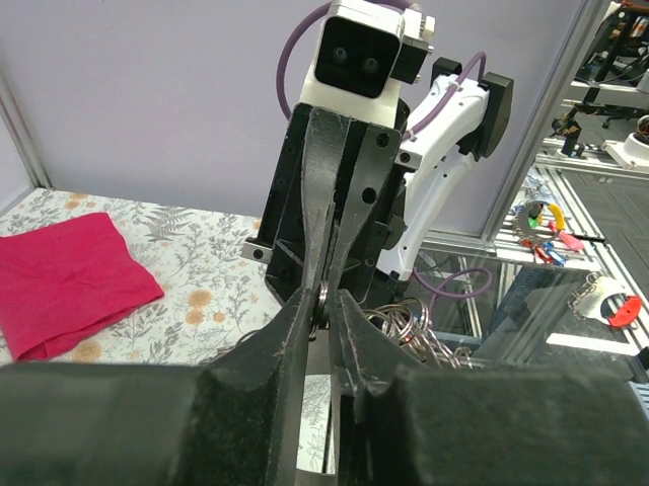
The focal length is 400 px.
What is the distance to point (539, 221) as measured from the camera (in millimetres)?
926

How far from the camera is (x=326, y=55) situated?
0.693 feet

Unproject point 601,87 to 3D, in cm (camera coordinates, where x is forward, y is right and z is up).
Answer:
(73.5, 51.8, 30.5)

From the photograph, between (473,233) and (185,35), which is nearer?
(185,35)

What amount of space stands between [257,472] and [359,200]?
0.488ft

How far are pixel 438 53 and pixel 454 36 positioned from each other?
0.033m

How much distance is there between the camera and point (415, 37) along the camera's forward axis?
0.213 metres

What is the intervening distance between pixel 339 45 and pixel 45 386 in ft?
0.697

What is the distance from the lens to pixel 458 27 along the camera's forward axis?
24.57 inches

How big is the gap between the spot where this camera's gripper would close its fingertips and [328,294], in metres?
0.013

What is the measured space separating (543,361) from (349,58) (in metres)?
0.621

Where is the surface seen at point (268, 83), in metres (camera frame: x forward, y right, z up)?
(0.718, -0.108, 0.302)

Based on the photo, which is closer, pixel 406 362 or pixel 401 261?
pixel 406 362

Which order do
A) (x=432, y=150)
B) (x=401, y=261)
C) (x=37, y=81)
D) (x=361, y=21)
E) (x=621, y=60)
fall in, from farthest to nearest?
(x=621, y=60)
(x=37, y=81)
(x=401, y=261)
(x=432, y=150)
(x=361, y=21)

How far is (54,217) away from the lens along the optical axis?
80.0 cm

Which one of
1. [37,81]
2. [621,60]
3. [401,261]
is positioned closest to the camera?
[401,261]

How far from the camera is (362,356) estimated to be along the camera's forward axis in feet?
0.271

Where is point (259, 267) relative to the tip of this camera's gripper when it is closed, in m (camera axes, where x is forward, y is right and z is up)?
(0.593, -0.124, -0.017)

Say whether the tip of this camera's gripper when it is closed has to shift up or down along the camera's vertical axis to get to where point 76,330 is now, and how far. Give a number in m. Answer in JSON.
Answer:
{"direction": "down", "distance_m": 0.104}

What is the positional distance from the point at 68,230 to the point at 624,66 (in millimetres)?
5683

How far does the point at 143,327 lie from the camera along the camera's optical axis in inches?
24.43

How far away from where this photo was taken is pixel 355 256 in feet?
0.729

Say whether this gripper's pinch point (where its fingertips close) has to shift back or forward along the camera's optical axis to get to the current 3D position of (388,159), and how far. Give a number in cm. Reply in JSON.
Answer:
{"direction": "forward", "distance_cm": 5.5}

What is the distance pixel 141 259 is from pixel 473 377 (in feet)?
2.569

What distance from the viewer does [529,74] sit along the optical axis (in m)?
0.655

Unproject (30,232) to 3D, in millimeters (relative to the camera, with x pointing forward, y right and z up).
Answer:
(735, -559, 31)

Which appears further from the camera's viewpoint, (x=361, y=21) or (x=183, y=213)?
(x=183, y=213)
